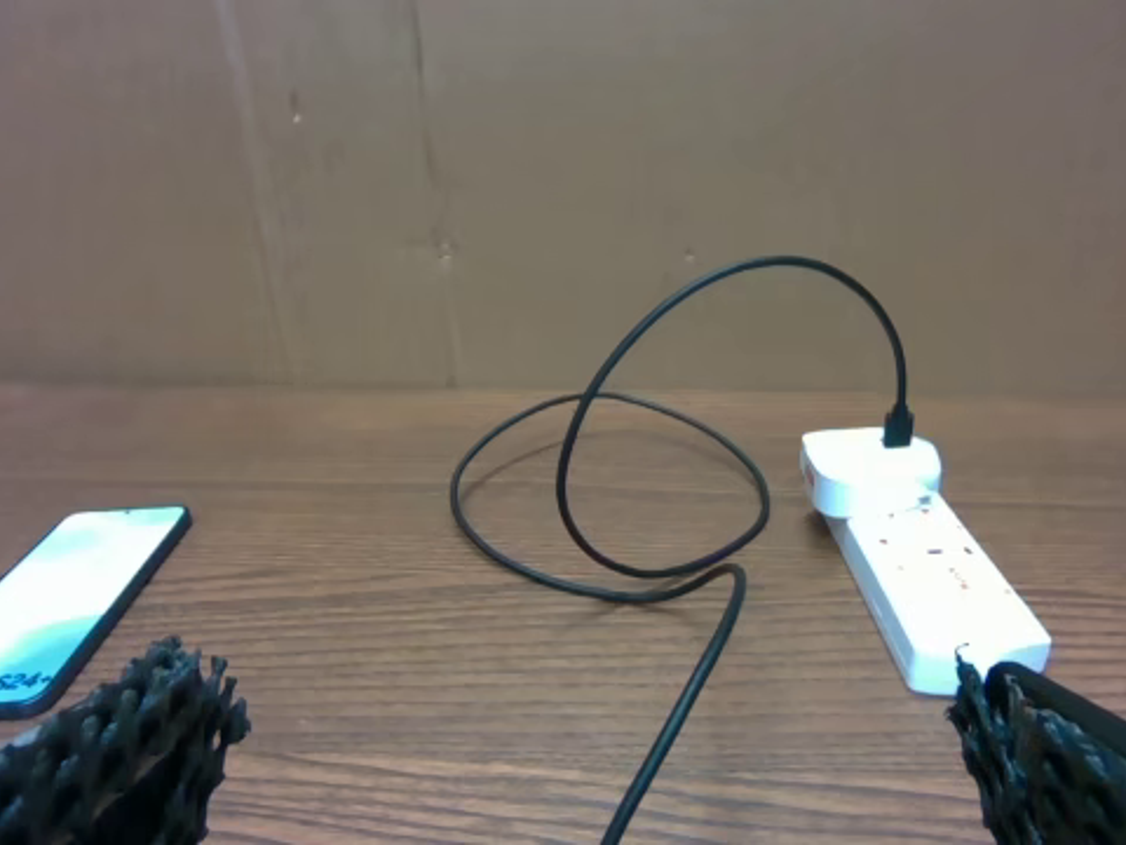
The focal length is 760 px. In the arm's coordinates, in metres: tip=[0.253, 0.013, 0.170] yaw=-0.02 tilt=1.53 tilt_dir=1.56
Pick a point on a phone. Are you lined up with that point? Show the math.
Phone: pixel (1, 665)
Spot straight below the gripper: below the picture
Error right in the picture ≈ -0.285 m
Error up in the picture ≈ 0.187 m
Picture right, in the arm's axes = (cos(yaw), sin(yaw)) = (cos(-0.02), sin(-0.02)) = (1.000, -0.020)
Picture up, in the arm's axes = (-sin(yaw), cos(yaw)) = (0.020, 1.000)
Move = error right * picture right + error up * picture up = -0.285 * (1.000, -0.020) + 0.187 * (0.020, 1.000) = (-0.281, 0.193) m
New position = tip + move = (0.253, 0.013) + (-0.281, 0.193) = (-0.028, 0.206) m
Distance to move = sqrt((-0.281)^2 + 0.193^2) = 0.341 m
Lined up (within 0.02 m)? 0.341 >= 0.02, so no
